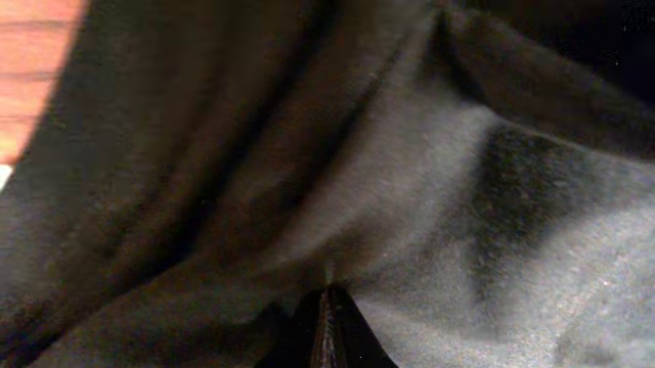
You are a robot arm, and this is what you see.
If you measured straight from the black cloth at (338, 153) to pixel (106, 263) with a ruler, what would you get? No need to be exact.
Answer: 7cm
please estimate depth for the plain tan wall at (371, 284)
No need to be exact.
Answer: No plain tan wall in this image
